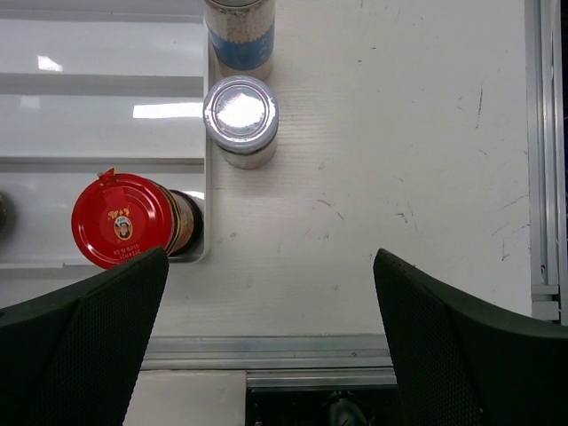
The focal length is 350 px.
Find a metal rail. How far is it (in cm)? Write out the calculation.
Position in the image: (355, 351)
Opposite edges: (268, 337), (269, 388)
Apparent size = √((269 - 268)² + (388 - 337)²) = 51 px
Physical size ≈ 5.4 cm
Distance from the camera = focal length · physical size / apparent size = 350 · 5.4 / 51 = 37.1 cm
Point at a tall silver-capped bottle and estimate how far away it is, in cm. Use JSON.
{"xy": [239, 32], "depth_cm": 27.8}
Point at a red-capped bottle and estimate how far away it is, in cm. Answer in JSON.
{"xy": [125, 221], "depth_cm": 22.7}
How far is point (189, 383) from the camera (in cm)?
35.7
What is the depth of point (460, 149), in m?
0.381
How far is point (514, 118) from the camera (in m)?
0.384
